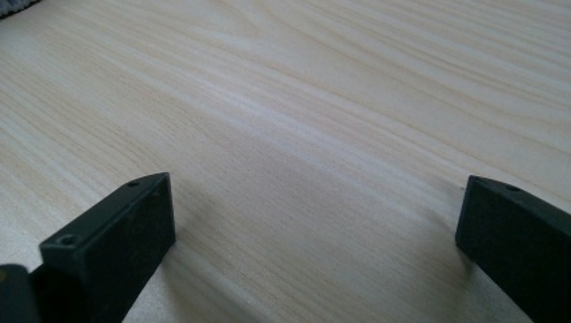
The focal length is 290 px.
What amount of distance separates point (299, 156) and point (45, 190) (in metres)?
0.09

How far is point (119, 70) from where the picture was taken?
0.434 feet

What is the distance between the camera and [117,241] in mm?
59

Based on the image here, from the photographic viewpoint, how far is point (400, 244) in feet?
0.32

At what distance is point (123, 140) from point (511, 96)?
162mm

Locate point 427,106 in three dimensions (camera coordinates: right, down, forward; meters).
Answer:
(0.059, -0.023, 0.122)

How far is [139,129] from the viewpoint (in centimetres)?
11.7

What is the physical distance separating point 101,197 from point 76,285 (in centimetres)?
6.1

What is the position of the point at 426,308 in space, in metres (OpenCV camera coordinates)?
(0.042, 0.044, 0.087)

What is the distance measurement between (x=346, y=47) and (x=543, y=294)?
115 mm

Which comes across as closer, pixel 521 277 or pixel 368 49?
pixel 521 277

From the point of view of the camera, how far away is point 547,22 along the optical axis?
144 millimetres

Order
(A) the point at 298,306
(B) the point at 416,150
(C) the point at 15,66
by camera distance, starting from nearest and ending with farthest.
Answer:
(A) the point at 298,306, (B) the point at 416,150, (C) the point at 15,66

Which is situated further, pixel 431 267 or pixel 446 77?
pixel 446 77

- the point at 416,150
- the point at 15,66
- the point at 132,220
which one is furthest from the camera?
the point at 15,66

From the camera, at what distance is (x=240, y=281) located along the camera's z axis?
9.1 cm

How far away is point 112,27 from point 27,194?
89mm

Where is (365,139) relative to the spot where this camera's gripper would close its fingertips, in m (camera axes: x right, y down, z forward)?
(0.023, -0.015, 0.002)

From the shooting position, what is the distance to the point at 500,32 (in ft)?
0.46

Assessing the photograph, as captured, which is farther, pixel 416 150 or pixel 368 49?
pixel 368 49

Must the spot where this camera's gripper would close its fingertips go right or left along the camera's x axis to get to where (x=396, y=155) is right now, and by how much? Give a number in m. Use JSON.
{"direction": "right", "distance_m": 0.034}

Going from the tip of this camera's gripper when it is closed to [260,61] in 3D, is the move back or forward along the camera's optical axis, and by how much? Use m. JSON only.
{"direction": "forward", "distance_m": 0.021}

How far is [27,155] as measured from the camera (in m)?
0.11

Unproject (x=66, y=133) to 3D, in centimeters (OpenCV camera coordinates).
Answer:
(-8.8, -1.1, 11.7)

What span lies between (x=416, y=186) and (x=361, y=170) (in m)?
0.02

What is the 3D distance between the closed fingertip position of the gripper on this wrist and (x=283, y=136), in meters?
0.02

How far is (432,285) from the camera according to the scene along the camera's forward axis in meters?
0.09
